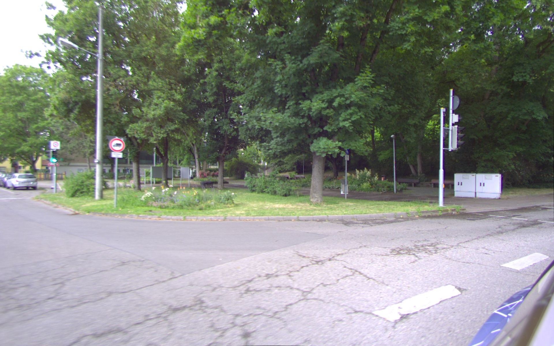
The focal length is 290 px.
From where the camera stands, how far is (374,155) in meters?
36.9

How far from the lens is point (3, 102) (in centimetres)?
4498

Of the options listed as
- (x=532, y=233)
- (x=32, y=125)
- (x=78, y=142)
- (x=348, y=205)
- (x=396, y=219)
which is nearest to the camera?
(x=532, y=233)

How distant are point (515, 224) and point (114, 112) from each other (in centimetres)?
2197

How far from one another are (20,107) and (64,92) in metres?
41.3

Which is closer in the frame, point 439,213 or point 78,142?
point 439,213

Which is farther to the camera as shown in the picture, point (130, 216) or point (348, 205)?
point (348, 205)

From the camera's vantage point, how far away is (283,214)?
9.82m

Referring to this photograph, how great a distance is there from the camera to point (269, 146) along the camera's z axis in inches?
482

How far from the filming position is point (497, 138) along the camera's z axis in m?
19.5

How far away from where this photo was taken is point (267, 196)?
1805cm

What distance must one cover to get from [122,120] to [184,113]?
12.9 ft

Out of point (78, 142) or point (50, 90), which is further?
point (78, 142)

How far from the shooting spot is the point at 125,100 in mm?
20568

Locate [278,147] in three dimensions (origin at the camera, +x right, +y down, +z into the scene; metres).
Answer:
(0.22, -0.89, 11.74)

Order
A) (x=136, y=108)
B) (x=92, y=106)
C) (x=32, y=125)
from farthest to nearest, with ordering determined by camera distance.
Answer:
1. (x=32, y=125)
2. (x=92, y=106)
3. (x=136, y=108)

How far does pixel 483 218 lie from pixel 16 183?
33.7 m

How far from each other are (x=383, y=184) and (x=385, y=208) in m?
11.0

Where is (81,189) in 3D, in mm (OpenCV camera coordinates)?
(-11967, 1219, 17875)

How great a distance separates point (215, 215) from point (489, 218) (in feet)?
30.1

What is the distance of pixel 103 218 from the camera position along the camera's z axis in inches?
411

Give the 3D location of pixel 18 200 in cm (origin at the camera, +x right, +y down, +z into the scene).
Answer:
(-1517, 178, 1703)

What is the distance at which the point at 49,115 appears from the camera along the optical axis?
1996 centimetres
